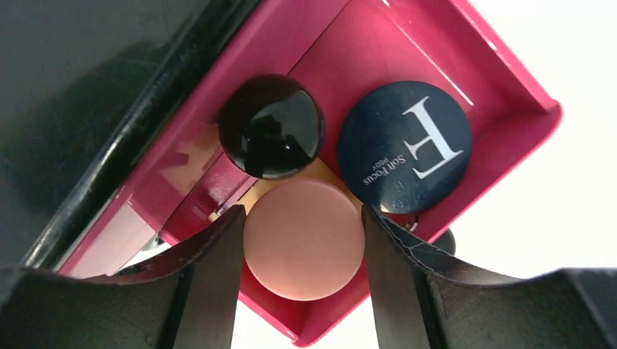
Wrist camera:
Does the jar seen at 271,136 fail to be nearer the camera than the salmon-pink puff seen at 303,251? no
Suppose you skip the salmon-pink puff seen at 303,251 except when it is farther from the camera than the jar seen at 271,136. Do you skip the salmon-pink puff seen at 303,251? no
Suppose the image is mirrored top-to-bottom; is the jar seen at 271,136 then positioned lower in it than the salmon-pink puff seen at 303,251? yes
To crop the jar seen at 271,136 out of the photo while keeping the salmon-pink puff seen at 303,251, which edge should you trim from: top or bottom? top
